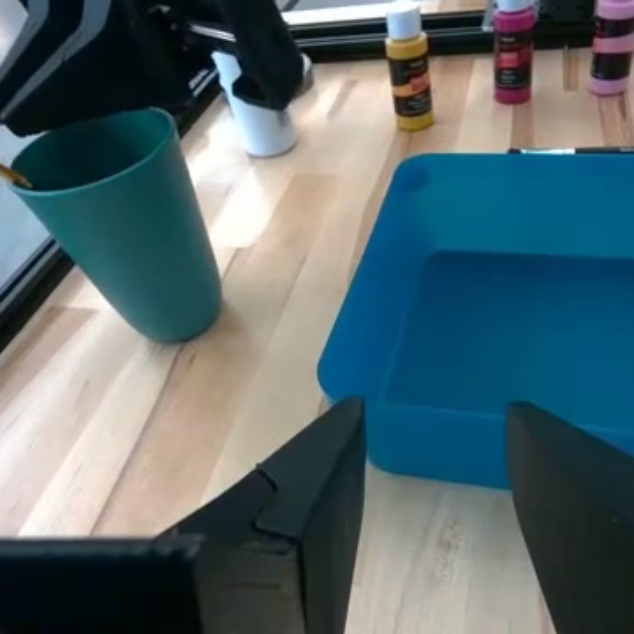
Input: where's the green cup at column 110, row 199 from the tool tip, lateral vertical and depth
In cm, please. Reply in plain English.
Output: Expressed in the hand's own frame, the displacement to the green cup at column 110, row 199 is 14.3 centimeters left, 1.7 centimeters up and 18.1 centimeters forward.
